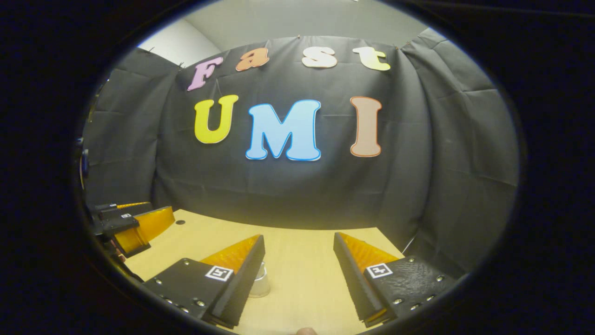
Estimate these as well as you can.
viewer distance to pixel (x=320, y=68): 58.1 cm.
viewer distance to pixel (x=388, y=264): 6.5 cm.
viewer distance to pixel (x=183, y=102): 68.1 cm.
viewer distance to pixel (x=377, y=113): 54.7 cm.
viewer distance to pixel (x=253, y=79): 63.7 cm.
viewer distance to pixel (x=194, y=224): 56.3 cm.
